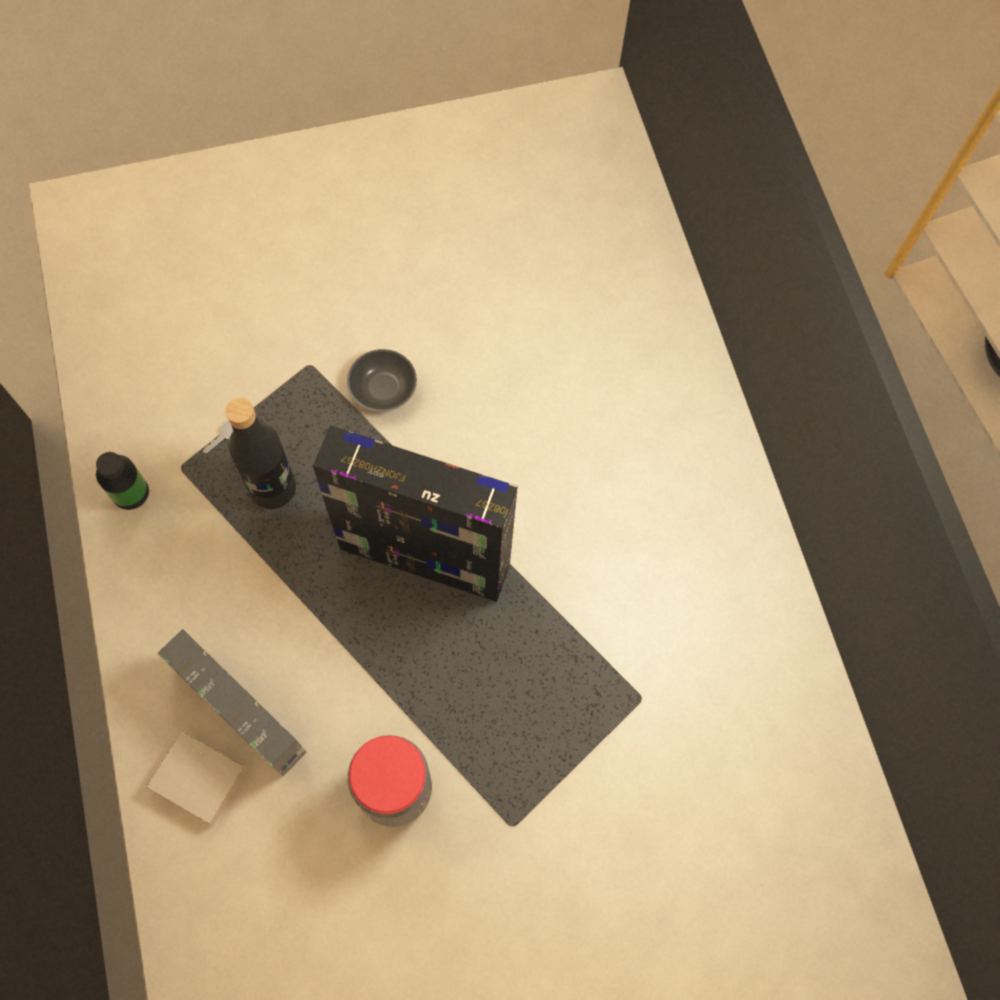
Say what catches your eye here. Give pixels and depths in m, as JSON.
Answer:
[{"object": "box", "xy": [417, 512], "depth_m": 1.242}]

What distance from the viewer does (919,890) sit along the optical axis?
1347mm

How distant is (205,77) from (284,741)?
1803 mm

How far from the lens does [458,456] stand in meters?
1.526

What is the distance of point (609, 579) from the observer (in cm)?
147.1

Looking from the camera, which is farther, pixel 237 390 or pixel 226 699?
pixel 237 390

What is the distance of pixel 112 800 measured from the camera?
6.680ft

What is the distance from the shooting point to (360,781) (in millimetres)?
1256

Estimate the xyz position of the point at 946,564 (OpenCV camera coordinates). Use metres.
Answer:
(0.424, 0.061, 1.116)

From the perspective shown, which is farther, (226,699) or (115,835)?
(115,835)

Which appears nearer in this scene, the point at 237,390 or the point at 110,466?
the point at 110,466

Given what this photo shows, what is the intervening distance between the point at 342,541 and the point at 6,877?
69.1 cm

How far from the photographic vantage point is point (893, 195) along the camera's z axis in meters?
2.519

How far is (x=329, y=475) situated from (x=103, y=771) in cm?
109.4

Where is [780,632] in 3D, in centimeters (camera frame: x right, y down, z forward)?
(34.6, 16.4, 145.2)

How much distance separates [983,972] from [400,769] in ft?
2.151

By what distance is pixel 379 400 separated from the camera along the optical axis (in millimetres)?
1547

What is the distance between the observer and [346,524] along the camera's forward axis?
1367 millimetres
